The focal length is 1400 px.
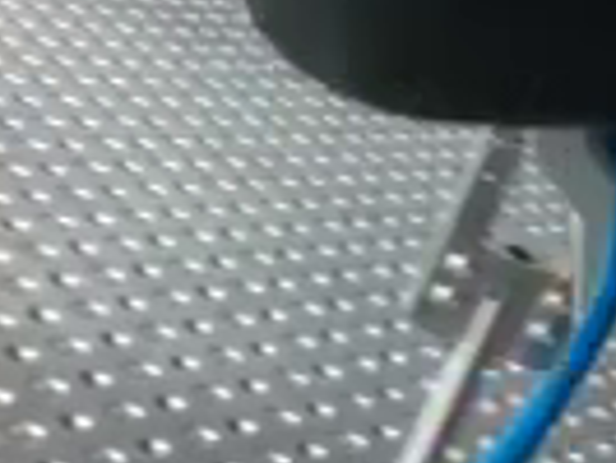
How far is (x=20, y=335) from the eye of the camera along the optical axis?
1.296 feet

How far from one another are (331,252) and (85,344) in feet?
0.380

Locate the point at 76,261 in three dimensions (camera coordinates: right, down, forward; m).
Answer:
(-0.068, 0.009, 0.433)

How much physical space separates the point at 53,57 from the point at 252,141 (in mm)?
79

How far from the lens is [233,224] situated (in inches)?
19.11

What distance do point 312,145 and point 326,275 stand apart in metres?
0.098

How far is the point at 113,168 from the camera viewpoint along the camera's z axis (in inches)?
19.33

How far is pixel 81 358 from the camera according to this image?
39.4 cm

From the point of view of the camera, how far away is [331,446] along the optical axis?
39.6 centimetres

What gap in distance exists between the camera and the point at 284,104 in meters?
0.585

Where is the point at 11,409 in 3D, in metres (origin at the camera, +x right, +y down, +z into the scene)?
(-0.073, 0.044, 0.368)

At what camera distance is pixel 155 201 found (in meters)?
0.480

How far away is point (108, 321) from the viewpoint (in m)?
0.412

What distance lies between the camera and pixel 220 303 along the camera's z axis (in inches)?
17.36

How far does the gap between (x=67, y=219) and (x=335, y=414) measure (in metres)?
0.108

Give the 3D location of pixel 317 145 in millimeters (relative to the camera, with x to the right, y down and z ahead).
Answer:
(4, -34, 561)
